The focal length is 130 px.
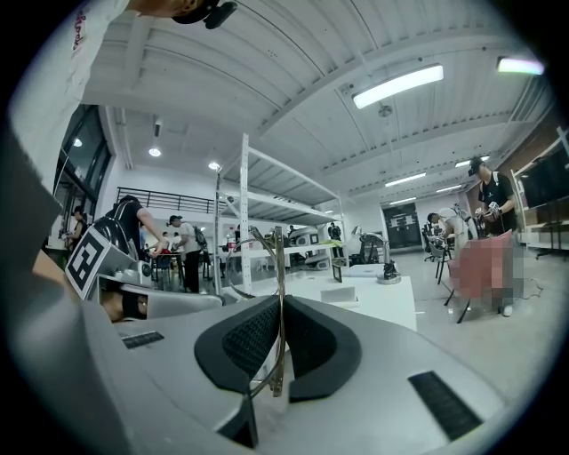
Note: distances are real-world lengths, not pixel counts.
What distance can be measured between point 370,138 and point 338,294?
2883 mm

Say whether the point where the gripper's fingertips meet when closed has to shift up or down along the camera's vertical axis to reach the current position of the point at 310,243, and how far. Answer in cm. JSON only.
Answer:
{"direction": "down", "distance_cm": 15.5}

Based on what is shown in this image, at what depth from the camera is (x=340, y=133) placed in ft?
6.573

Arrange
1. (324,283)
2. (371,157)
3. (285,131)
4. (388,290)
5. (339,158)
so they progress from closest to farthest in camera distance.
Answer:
(388,290), (324,283), (285,131), (371,157), (339,158)

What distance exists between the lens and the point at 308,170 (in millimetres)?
3154

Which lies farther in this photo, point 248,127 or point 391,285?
point 248,127

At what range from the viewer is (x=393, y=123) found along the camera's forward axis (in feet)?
5.152

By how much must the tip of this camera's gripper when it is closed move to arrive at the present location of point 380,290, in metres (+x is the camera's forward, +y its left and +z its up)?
(0.460, -0.502, -0.273)

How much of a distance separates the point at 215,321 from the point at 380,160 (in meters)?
3.950

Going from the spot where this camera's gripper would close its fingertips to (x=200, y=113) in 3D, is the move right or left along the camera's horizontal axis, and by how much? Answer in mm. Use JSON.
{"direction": "left", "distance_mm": 1172}

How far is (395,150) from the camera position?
6.624 ft

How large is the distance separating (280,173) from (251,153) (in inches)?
18.50

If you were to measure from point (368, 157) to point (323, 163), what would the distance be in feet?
3.347

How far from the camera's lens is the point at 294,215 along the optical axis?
171.8 cm

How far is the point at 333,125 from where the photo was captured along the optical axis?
183.7cm

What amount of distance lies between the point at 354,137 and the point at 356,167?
1.166 metres

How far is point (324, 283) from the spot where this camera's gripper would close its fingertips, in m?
0.889

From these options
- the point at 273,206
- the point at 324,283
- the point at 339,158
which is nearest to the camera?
the point at 324,283

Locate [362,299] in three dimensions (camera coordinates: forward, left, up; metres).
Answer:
(0.521, -0.355, -0.331)

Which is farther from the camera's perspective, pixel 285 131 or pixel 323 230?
pixel 323 230

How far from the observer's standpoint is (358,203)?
193.62 inches

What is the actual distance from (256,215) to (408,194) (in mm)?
5369

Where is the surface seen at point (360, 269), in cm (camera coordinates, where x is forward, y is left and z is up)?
(153.8, -96.7, -54.6)

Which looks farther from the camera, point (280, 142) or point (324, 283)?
point (280, 142)

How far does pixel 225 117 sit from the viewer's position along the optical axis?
5.037ft

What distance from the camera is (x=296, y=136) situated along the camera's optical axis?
207.5 centimetres

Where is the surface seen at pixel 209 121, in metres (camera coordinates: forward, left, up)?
(1.535, 1.124, 1.579)
